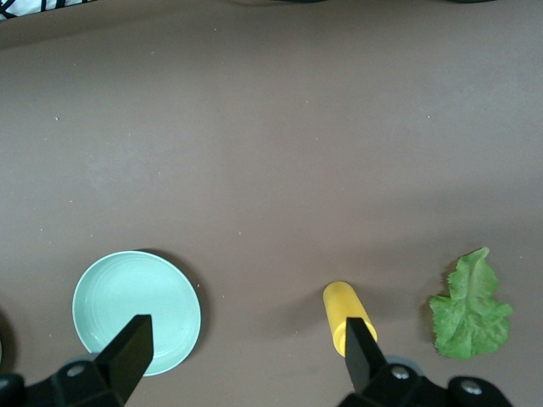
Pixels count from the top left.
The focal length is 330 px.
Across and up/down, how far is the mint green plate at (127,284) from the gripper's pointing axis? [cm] Aligning the claw with the mint green plate at (127,284) in the tool frame takes 21.2 cm left and 10.3 cm down.
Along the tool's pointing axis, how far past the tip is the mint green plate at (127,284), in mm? The mint green plate at (127,284): 335 mm.
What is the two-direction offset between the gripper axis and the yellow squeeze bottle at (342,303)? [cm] In the gripper's frame, pointing the fingers straight at the yellow squeeze bottle at (342,303) calls for a shift of 10.0 cm right and 9.4 cm down.
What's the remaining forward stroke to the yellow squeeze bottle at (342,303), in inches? Roughly 9.5 in.
